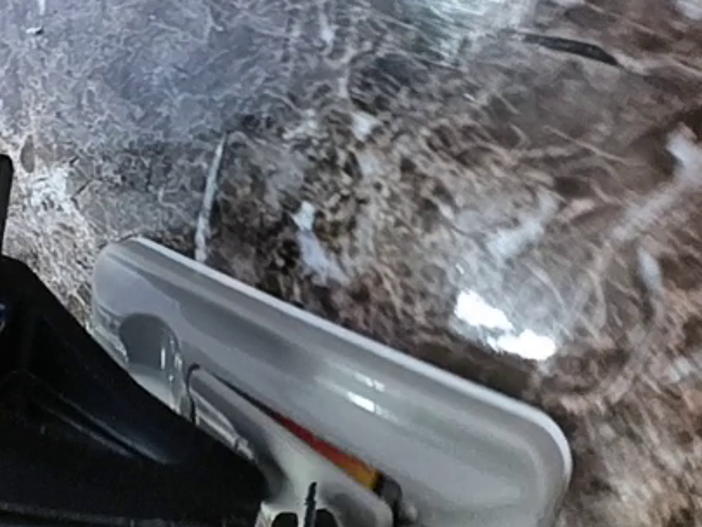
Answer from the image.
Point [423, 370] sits 4.2 in from the camera.
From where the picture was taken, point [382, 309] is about 4.7 in away.
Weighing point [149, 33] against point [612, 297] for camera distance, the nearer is point [612, 297].
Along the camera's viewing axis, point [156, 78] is 6.0 in out.
